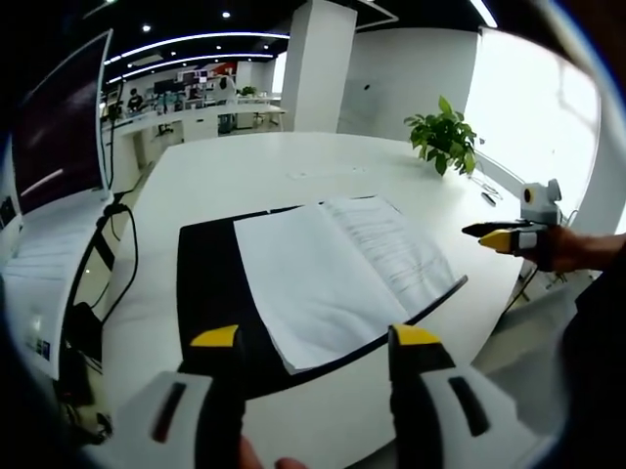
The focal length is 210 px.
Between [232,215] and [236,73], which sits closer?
[232,215]

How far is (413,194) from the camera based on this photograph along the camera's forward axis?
593 millimetres

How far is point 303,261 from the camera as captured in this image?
1.048ft

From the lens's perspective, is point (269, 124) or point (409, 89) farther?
point (269, 124)

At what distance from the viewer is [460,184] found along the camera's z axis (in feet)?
2.752

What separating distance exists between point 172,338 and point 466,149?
113.0 cm

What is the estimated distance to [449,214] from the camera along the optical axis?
1.769 ft

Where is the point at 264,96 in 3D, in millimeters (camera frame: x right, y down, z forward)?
(-1439, -3927, 4764)

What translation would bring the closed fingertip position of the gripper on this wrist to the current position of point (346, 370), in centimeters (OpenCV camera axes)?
(3.3, 9.8, 8.2)

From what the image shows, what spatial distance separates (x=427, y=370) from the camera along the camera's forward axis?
0.198ft

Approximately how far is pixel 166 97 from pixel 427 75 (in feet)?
18.048

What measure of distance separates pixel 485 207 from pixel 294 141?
0.934 metres

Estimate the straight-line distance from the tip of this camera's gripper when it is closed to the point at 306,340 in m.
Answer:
0.126

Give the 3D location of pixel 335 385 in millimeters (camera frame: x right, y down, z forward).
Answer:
(23, 167, 182)

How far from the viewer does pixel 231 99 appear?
2.478 m

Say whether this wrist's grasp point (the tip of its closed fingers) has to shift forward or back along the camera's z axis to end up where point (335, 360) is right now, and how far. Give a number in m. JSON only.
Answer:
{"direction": "forward", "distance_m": 0.089}

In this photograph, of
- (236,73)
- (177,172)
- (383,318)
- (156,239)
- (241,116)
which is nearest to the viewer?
(383,318)

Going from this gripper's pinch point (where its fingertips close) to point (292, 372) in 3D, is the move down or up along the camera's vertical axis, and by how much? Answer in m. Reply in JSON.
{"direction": "down", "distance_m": 0.094}

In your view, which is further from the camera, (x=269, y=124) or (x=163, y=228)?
(x=269, y=124)

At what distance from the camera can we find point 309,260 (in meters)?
0.322

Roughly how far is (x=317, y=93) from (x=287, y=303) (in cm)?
296.2

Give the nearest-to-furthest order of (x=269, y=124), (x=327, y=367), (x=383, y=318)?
(x=327, y=367) < (x=383, y=318) < (x=269, y=124)

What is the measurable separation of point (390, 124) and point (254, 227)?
9.767 feet

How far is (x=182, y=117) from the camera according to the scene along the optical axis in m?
1.625

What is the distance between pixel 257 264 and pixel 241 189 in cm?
25.6

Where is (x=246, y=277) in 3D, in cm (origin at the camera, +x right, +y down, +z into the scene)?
(-9.9, 6.2, 28.3)

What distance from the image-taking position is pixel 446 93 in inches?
67.24
